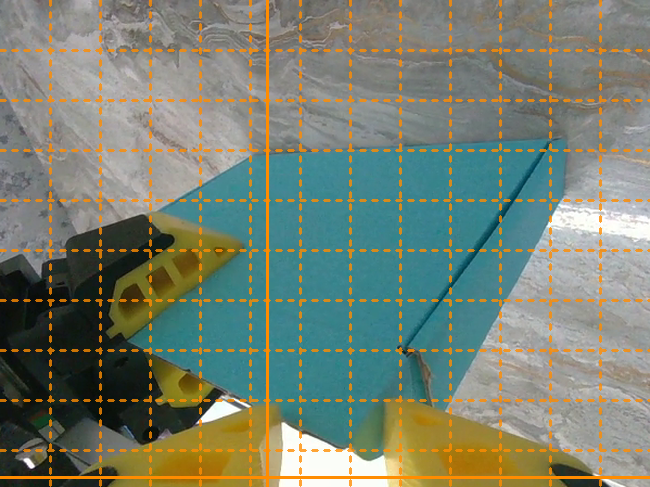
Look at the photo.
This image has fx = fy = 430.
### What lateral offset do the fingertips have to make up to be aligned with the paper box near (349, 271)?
Right by 0.6 cm

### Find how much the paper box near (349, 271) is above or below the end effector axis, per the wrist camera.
Up by 1.0 cm

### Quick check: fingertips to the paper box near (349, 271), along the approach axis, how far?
5.4 cm

